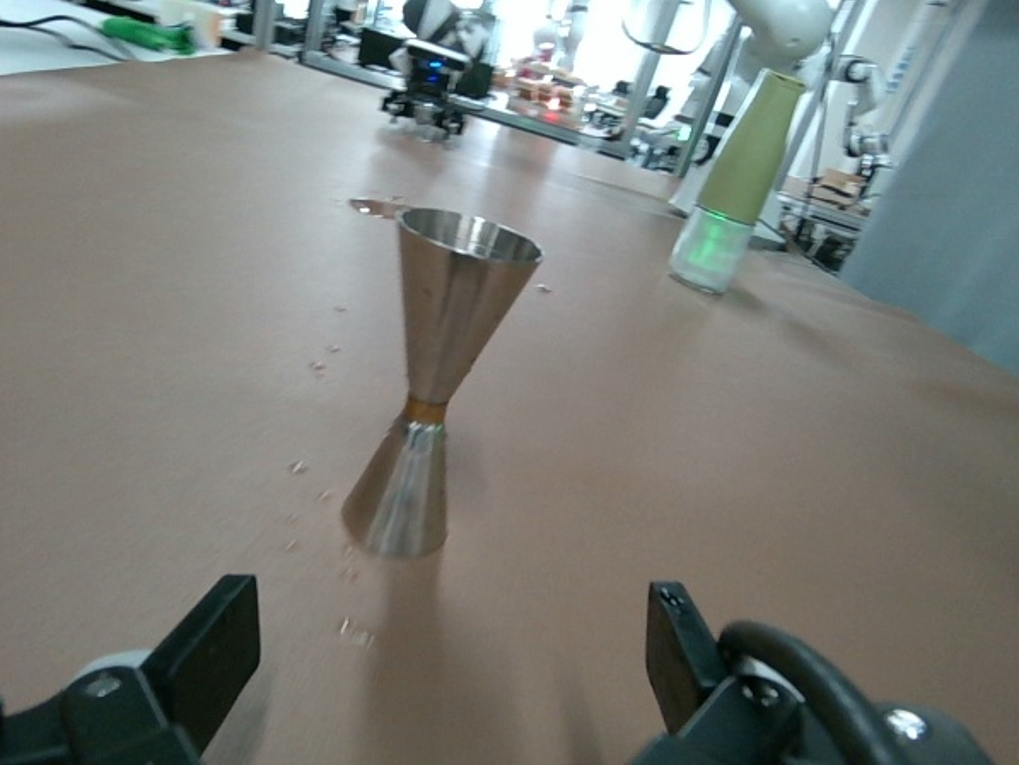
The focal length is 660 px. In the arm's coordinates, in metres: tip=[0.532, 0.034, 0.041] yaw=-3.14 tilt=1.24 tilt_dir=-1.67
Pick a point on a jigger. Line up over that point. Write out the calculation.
Jigger: at (468, 265)
Spot straight below the gripper: (415, 730)
Offset right in the picture ~ -0.015 m (measured parallel to the ground, though from here the point appears right of the landing spot)
Offset up in the picture ~ 0.066 m
Picture right, in the arm's axes = (cos(yaw), sin(yaw)) = (cos(-3.14), sin(-3.14)) = (-1.000, -0.002)
Picture up, in the arm's axes = (-sin(yaw), cos(yaw)) = (0.002, -1.000)
Move = offset right * picture right + offset up * picture up = -0.015 * (-1.000, -0.002) + 0.066 * (0.002, -1.000) = (0.015, -0.066) m
Target = tip + move = (0.532, 0.034) + (0.015, -0.066) = (0.547, -0.032) m
Length of the move = sqrt(0.015**2 + (-0.066)**2) = 0.068 m
Lined up before the move (within 0.02 m)? 0.068 >= 0.02, so no
